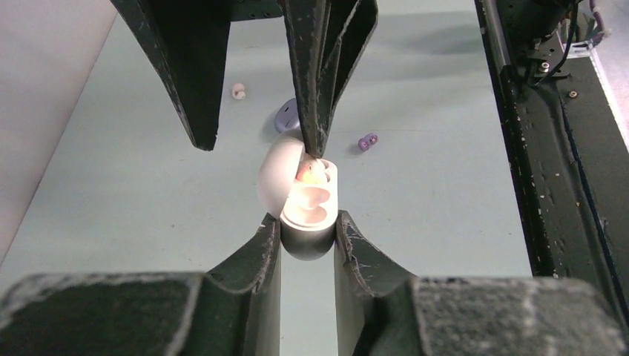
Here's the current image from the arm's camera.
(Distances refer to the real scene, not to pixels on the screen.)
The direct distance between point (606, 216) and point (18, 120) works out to 82 centimeters.
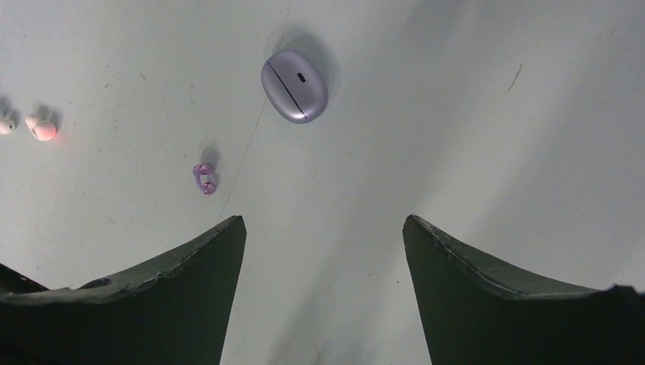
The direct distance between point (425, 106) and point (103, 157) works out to 31 centimeters.
